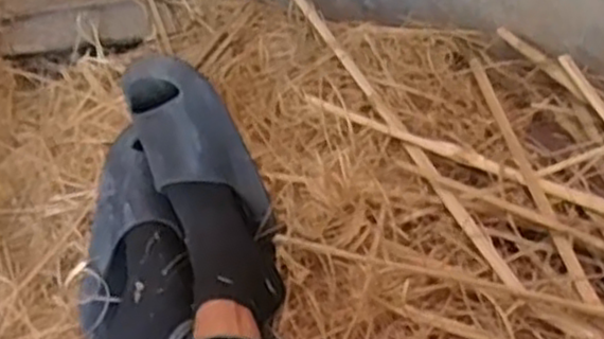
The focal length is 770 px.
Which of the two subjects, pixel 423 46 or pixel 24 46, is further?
pixel 24 46

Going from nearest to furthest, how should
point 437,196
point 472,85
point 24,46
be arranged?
1. point 437,196
2. point 472,85
3. point 24,46

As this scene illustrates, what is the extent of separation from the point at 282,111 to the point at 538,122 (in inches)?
13.73

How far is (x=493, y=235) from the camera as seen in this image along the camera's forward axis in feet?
3.06

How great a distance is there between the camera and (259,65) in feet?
3.89

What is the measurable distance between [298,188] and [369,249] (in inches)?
4.47

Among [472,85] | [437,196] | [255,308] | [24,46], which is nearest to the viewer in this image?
[255,308]

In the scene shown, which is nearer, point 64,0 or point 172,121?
point 172,121

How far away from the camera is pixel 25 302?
97.7 cm

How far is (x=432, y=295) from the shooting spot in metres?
0.89

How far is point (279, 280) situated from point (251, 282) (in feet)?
0.20

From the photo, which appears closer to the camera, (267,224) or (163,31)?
(267,224)

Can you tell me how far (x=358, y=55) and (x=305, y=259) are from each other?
14.04 inches

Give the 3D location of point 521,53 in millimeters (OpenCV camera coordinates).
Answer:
(309, -163, 1074)

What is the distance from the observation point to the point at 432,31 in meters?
1.13

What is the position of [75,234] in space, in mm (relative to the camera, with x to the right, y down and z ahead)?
(-299, 86, 1038)

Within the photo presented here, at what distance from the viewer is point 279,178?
3.220 feet

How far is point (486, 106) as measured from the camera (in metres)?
1.04

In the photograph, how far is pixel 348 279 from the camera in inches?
34.89

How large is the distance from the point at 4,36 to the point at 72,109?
0.20 meters

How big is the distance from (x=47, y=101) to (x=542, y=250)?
2.630 ft

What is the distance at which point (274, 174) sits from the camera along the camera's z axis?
3.260ft

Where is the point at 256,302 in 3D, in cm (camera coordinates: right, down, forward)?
(-4.9, 14.6, 85.4)
